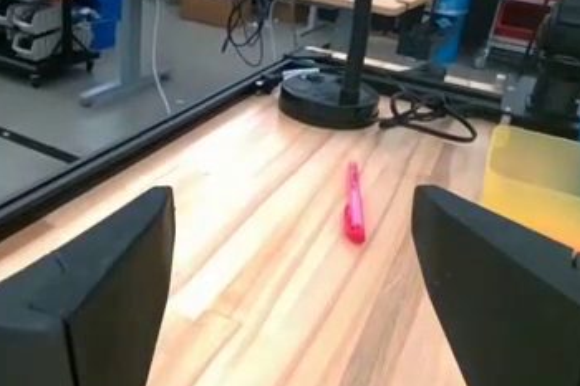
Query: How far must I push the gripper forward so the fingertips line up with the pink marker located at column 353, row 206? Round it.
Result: Something like 0.31 m.
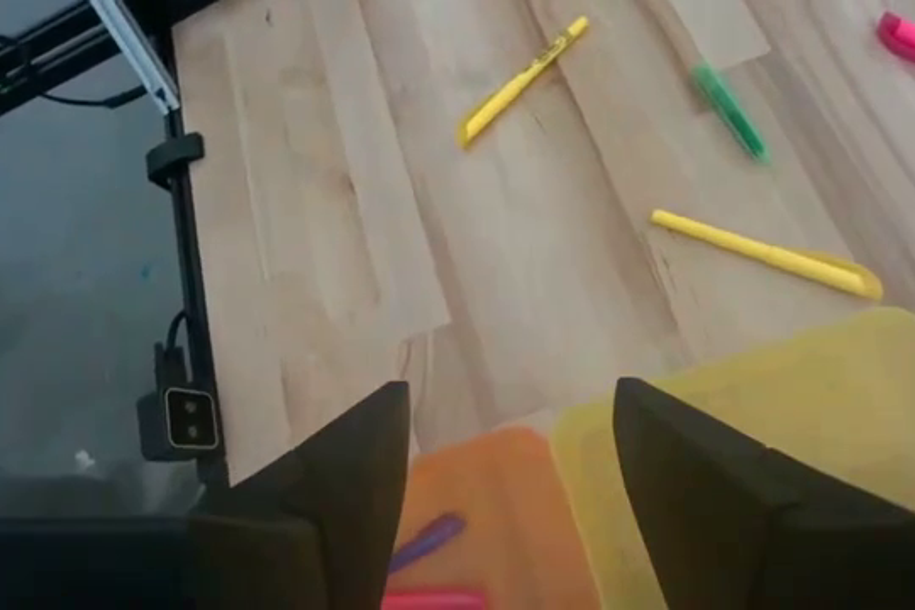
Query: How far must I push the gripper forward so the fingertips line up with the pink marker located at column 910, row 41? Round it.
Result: Something like 0.29 m.
